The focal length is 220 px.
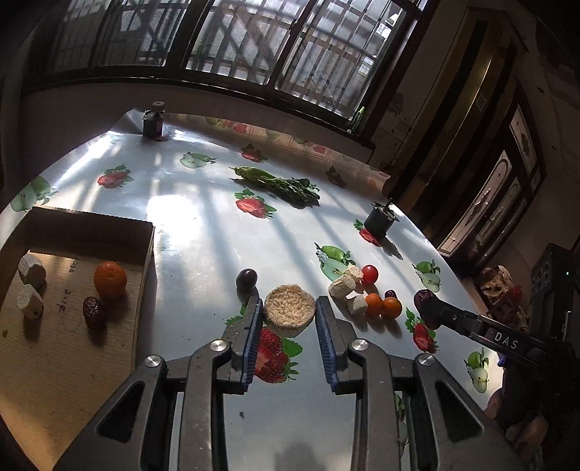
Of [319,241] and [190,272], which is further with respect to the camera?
[319,241]

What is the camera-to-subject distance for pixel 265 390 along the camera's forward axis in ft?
0.545

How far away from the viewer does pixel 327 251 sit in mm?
362

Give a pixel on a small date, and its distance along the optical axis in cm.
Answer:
[391, 293], 31.5 cm

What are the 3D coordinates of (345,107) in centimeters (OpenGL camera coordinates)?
(36.4, 88.7, -121.7)

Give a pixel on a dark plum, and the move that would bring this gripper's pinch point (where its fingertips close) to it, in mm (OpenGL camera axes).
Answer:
[247, 279], offset (-43, -3, -101)

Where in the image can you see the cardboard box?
[83, 224]

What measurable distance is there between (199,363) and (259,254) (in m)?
0.231

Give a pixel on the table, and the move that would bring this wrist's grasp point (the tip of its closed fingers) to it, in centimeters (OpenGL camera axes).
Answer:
(203, 232), offset (-11.5, 5.1, -15.4)

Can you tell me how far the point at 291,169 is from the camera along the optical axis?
23.26 inches

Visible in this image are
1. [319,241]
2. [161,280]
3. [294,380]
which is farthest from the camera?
[319,241]

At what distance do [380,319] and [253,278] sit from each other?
19.1cm

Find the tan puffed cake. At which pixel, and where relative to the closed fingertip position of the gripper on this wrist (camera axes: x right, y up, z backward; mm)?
(289,311), offset (0, 0, 19)

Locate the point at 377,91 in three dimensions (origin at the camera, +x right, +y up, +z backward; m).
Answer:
(0.562, 0.975, -1.096)

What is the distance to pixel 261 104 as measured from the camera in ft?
3.367

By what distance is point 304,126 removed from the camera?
115.8 cm

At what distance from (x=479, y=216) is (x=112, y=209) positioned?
132.91 inches

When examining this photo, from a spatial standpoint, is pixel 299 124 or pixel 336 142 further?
pixel 336 142

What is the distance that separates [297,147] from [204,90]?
2.489 feet

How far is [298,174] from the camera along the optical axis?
58.1cm

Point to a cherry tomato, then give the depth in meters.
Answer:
(369, 273), 0.324 meters

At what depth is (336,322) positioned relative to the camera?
93 mm

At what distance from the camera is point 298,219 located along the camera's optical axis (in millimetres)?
403
